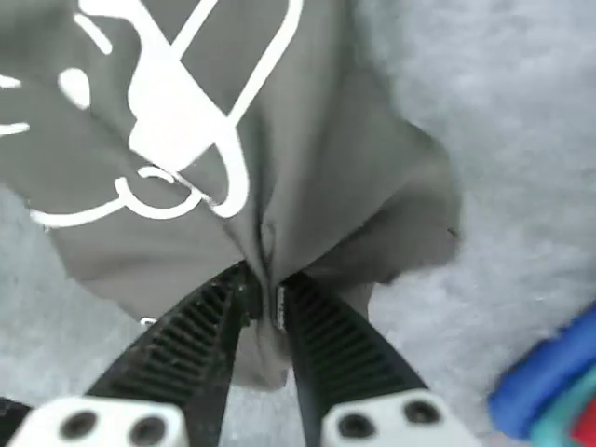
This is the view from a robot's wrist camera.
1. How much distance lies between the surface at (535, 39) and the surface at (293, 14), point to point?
The segment joining the surface at (535, 39) and the surface at (293, 14) has a length of 8.0 centimeters.
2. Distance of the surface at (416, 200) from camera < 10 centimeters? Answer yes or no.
no
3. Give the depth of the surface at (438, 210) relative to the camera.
From where the picture was taken, the surface at (438, 210) is about 16.4 centimeters away.
